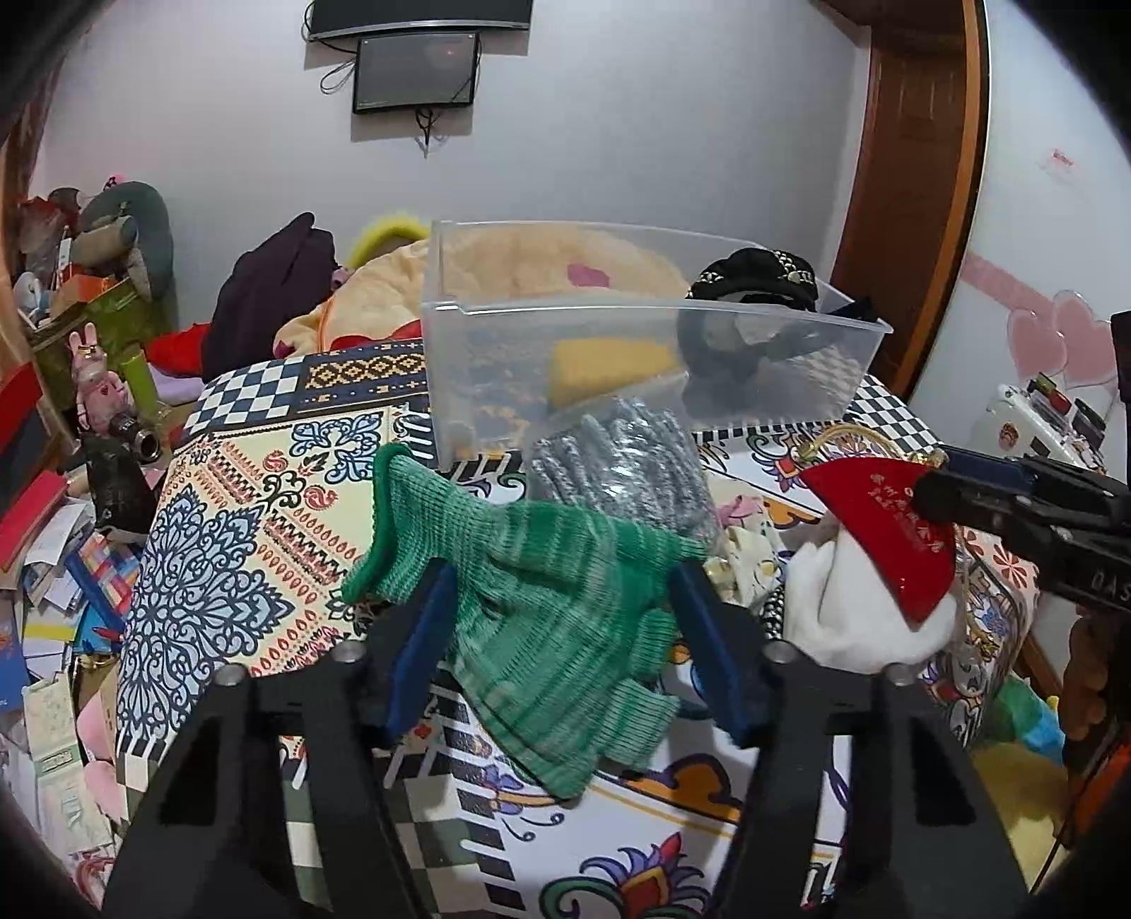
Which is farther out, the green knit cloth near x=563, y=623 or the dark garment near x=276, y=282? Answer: Looks like the dark garment.
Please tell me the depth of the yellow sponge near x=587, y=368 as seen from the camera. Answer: Its depth is about 0.171 m.
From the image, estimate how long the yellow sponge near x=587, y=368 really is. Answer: 0.047 m, roughly.
